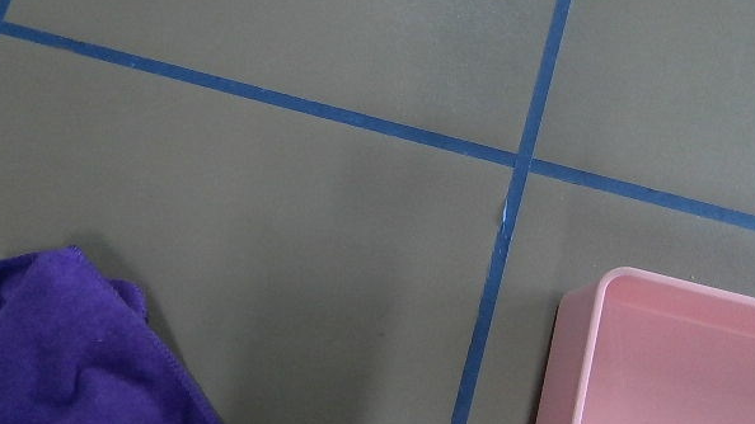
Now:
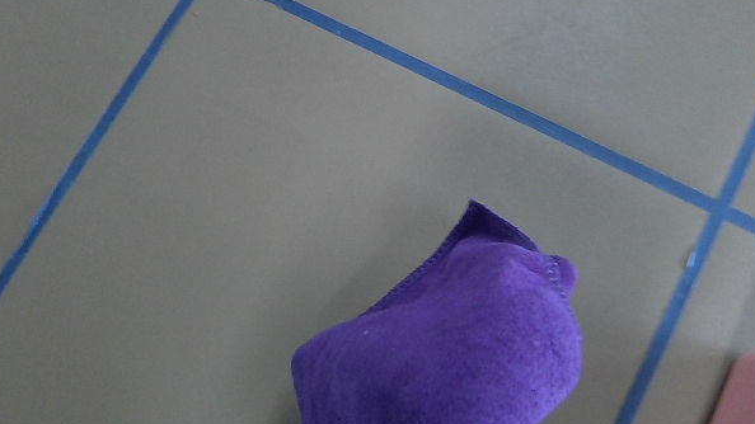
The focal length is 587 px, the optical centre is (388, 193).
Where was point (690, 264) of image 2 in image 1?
[505, 219]
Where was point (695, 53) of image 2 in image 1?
[478, 19]
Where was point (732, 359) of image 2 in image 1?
[558, 300]
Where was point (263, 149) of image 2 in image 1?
[78, 195]
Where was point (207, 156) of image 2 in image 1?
[23, 214]
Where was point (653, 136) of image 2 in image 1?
[452, 105]
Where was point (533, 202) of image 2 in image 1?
[349, 192]
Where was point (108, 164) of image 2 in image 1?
out of view
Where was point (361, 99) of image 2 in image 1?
[167, 126]
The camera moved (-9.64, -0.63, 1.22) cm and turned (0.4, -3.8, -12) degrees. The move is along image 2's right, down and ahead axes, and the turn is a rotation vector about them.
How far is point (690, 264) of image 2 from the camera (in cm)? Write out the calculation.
Same point in image 1: (505, 219)
Lens distortion: small
With the camera's turn undone = (505, 219) rotated by (-0.4, 3.8, 12) degrees = (537, 252)
Parallax in x = 537 − 690 = -153 px
Pixels from centre = 537 − 388 = 149 px
Depth = (focal length × move right − pixels from centre × move ahead) ÷ parallax = (587 × (-9.64) − 149 × 1.22) ÷ (-153) = (-5658.68 − 181.78) ÷ (-153) = -5840.46 ÷ (-153) = 38.2 cm
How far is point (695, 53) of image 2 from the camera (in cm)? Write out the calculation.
Same point in image 1: (478, 19)
Lens distortion: small
With the camera's turn undone = (478, 19) rotated by (-0.4, 3.8, 12) degrees = (552, 48)
Parallax in x = 552 − 695 = -143 px
Pixels from centre = 552 − 388 = 164 px
Depth = (focal length × move right − pixels from centre × move ahead) ÷ parallax = (587 × (-9.64) − 164 × 1.22) ÷ (-143) = (-5658.68 − 200.08) ÷ (-143) = -5858.76 ÷ (-143) = 41.0 cm
